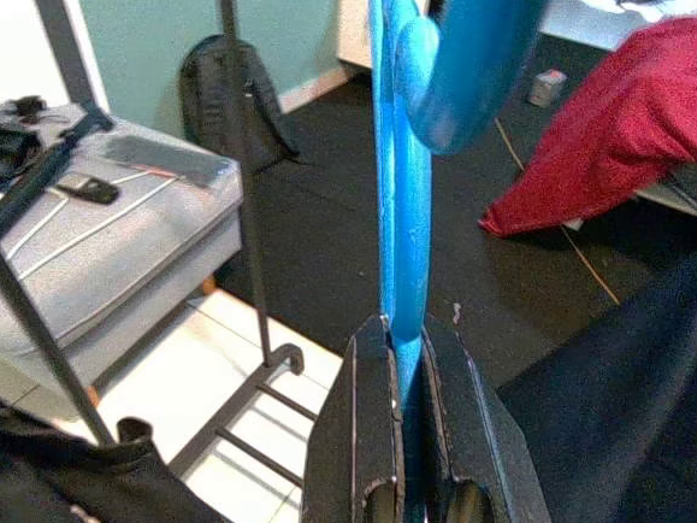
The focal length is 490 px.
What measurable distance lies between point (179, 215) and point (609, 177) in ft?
3.091

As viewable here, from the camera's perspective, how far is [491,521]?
62 millimetres

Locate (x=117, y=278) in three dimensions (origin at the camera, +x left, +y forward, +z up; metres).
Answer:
(0.364, 0.766, -0.027)

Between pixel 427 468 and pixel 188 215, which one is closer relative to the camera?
pixel 427 468

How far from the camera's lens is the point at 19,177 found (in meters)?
0.866

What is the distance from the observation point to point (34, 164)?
0.870 m

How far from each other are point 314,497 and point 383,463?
13mm

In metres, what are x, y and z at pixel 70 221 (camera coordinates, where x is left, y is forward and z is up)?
(0.437, 0.765, 0.064)

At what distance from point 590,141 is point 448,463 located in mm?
1247

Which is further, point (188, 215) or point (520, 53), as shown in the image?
point (188, 215)

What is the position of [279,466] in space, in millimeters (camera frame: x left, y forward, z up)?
(112, 793, -337)

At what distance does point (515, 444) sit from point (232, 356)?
0.989 m

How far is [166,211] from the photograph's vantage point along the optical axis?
826 millimetres

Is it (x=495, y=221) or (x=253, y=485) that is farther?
(x=495, y=221)

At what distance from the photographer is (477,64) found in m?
0.062

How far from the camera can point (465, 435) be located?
69 mm

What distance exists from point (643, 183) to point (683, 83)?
8.70 inches

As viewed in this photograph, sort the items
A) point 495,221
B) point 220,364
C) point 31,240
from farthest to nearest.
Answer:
point 495,221 → point 220,364 → point 31,240

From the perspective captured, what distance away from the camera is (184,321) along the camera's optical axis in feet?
3.497

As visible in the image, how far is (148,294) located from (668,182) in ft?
4.127

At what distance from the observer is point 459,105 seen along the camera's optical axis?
0.063 metres

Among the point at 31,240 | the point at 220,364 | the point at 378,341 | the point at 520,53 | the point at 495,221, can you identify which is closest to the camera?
the point at 520,53

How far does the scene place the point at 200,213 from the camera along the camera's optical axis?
873 mm
